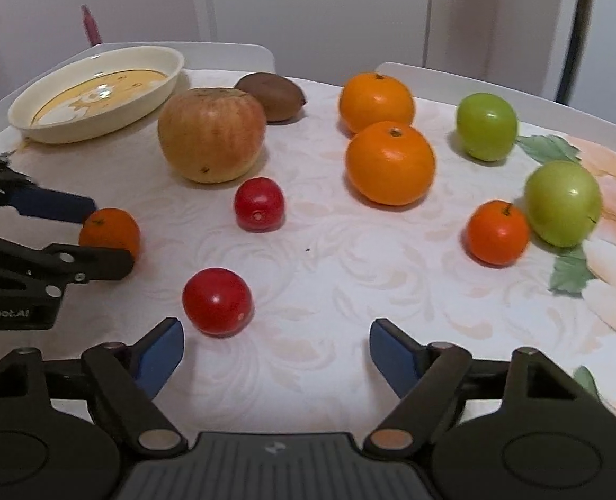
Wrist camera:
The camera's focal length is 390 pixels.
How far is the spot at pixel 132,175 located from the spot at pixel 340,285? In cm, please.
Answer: They're about 17.9 centimeters apart.
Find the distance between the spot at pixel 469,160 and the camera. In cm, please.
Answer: About 28.4 centimeters from the camera.
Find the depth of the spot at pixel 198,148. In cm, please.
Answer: 22.7 centimeters from the camera.
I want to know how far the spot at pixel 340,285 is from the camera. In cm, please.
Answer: It's about 20.5 centimeters away.
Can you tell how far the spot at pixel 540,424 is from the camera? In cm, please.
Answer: Depth: 5.8 centimeters.
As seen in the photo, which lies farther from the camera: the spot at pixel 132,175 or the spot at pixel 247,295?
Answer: The spot at pixel 132,175 is further.
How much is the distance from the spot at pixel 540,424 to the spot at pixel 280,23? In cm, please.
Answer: Around 135.3 centimeters, point to point.
